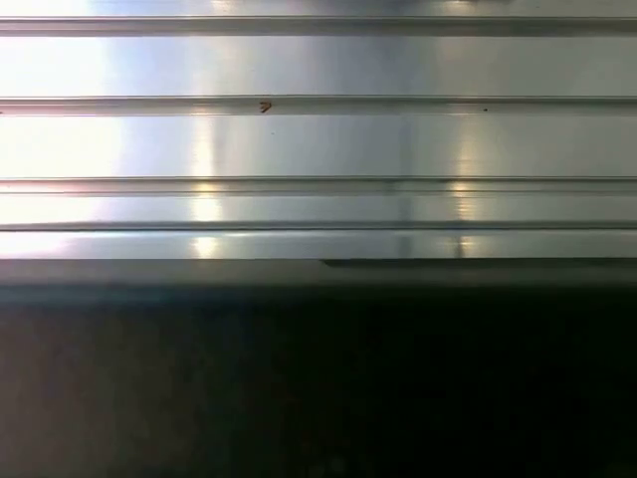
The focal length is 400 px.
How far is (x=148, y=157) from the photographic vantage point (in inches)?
7.82

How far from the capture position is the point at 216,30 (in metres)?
0.198

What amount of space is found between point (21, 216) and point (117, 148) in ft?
0.199

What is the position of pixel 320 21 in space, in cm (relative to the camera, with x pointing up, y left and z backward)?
(11.3, -0.2, -19.8)

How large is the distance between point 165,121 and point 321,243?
10.0 cm

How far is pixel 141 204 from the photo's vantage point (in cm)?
20.0

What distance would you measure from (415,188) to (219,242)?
104 mm

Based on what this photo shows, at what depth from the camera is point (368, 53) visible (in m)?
0.197

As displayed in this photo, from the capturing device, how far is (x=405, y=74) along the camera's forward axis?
0.197m

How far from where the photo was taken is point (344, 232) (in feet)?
0.666

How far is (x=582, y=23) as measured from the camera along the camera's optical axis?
0.643 feet

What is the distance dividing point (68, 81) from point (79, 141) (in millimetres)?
31

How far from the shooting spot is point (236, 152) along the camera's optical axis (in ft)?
0.654

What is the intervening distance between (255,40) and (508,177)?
14.5cm

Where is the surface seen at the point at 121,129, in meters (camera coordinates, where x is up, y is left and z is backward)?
(0.058, 0.099, -0.198)

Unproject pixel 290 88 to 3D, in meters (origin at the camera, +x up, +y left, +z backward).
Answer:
(0.079, 0.013, -0.198)

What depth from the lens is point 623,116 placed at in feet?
0.646

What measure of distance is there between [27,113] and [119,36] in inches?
2.39
